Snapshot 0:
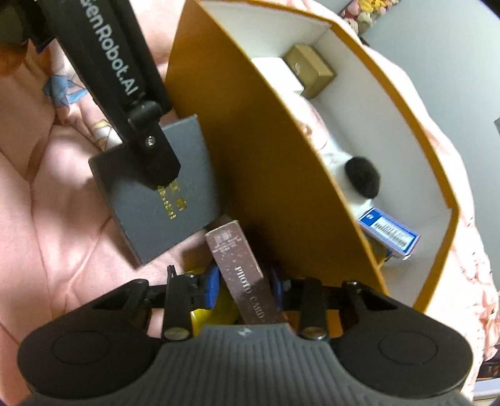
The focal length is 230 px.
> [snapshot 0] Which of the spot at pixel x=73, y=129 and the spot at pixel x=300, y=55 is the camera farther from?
the spot at pixel x=300, y=55
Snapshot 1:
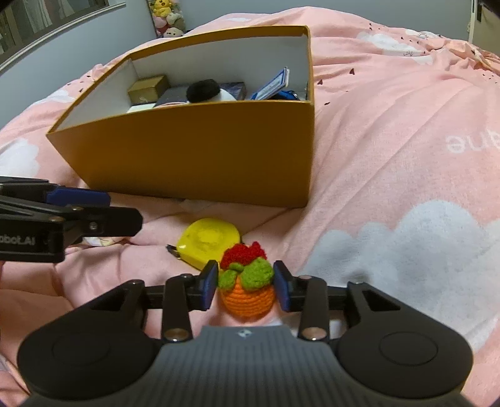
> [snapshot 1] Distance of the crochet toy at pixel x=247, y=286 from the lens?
~5.2 inches
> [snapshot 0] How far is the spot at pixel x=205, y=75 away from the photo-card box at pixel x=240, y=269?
~5.2 inches
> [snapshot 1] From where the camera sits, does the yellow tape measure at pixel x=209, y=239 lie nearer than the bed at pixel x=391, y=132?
no
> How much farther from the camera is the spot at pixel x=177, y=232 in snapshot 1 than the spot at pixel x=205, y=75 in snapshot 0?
2.8 inches
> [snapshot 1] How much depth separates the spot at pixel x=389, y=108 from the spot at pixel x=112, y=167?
~2.0 inches
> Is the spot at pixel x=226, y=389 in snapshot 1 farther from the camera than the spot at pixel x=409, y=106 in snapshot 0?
no
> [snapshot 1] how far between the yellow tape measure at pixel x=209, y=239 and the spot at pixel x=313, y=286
~4.8 inches
